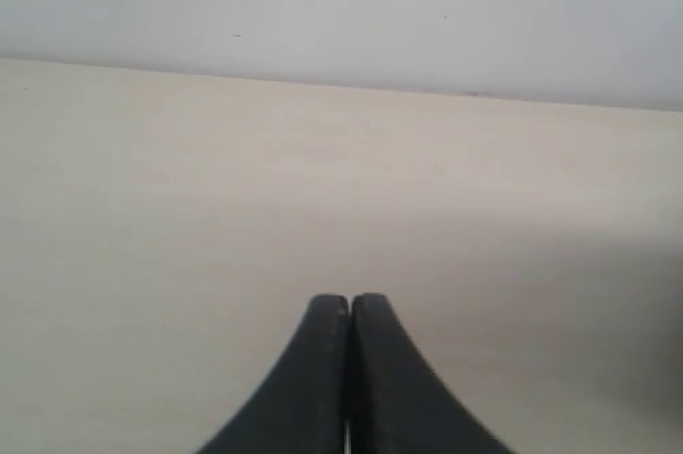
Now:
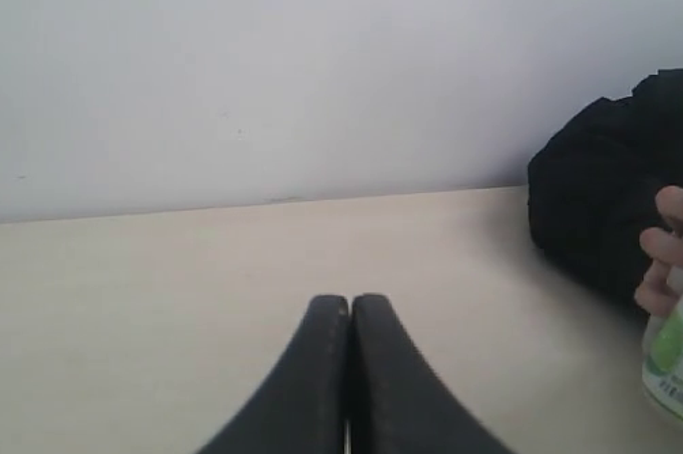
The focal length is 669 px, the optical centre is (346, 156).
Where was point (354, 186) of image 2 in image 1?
[551, 99]
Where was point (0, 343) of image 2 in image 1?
[211, 188]
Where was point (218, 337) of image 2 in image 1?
[400, 224]
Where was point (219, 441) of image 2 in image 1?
on the gripper
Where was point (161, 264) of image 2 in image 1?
[352, 144]
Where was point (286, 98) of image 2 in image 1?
out of view
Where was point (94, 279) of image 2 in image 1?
[292, 147]
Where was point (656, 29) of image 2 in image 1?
out of view
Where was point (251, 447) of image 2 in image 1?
on the gripper
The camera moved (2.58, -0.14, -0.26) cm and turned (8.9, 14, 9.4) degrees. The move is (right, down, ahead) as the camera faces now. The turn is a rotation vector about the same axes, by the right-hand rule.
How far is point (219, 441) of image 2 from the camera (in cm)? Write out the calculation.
Match in image 1: it moves with the camera, so can't triangulate
Depth by eye ≈ 7.3 cm
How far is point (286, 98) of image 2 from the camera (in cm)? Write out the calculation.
Match in image 1: out of view, so can't triangulate
Depth by eye ≈ 68.3 cm
